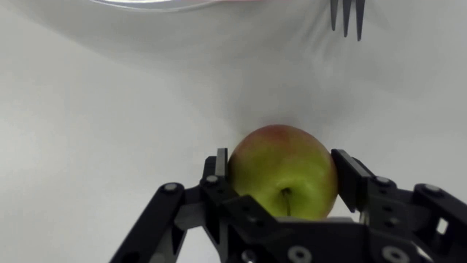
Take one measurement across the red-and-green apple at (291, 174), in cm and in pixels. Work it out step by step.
Actual span: about 6.4 cm
Opposite edges: (240, 142), (334, 202)
Apparent span = sqrt((334 - 240)^2 + (202 - 142)^2) = 112 px
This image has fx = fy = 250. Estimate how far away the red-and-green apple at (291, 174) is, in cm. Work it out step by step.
Distance from the camera = focal length * actual span / apparent span = 250 * 6.4 / 112 = 14.3 cm
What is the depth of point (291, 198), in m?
0.140
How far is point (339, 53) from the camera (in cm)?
17.5
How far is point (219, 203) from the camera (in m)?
0.101
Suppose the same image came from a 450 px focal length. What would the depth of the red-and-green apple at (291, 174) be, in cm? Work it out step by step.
Distance from the camera = focal length * actual span / apparent span = 450 * 6.4 / 112 = 25.7 cm
